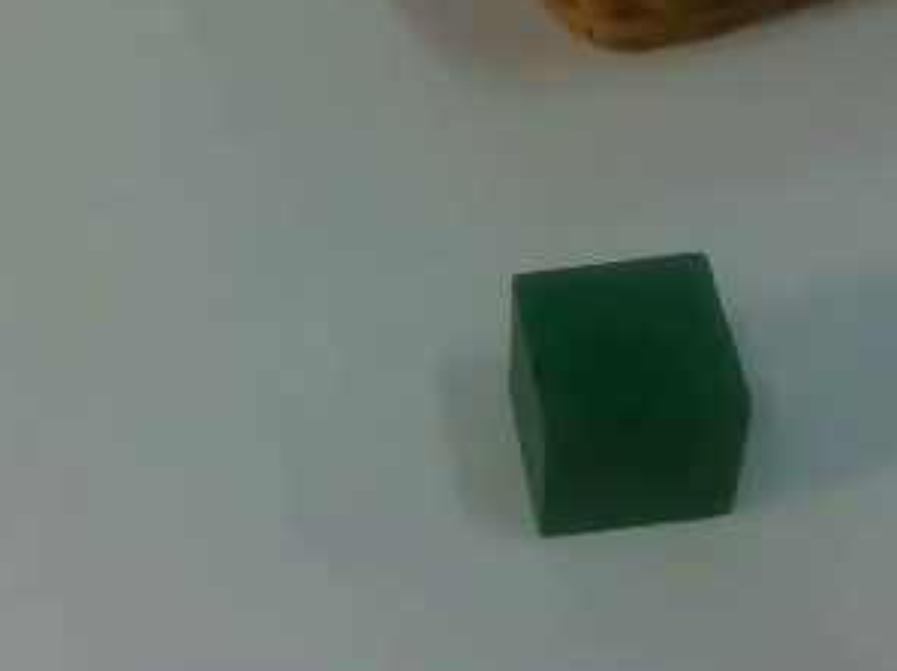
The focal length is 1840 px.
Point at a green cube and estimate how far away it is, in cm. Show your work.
Location: (627, 371)
Endpoints: (615, 266), (645, 523)
Span in pixels = sqrt((645 - 615)**2 + (523 - 266)**2) = 259 px
Actual span ~ 6.4 cm
Depth = focal length * actual span / span in pixels = 1840 * 6.4 / 259 = 45.5 cm
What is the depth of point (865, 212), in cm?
52.9
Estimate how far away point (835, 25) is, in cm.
58.0
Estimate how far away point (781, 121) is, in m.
0.55
